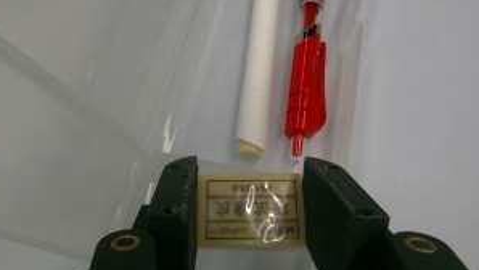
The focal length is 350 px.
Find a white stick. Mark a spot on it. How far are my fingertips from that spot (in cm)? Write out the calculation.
Where the fingertips would meet: pixel (250, 185), depth ≈ 11.4 cm
White stick: pixel (254, 105), depth ≈ 14.5 cm
Forward = object depth − fingertip depth = 14.5 − 11.4 = 3.1 cm
Right of the fingertips ≈ 0.5 cm
Down from the fingertips ≈ -3.1 cm
Total distance = √(forward² + right² + down²) = √(3.1² + 0.5² + (-3.1)²) = 4.4 cm
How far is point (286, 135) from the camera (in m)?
0.15
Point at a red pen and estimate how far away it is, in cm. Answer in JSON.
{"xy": [306, 108], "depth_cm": 14.4}
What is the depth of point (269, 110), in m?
0.15
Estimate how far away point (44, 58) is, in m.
0.18
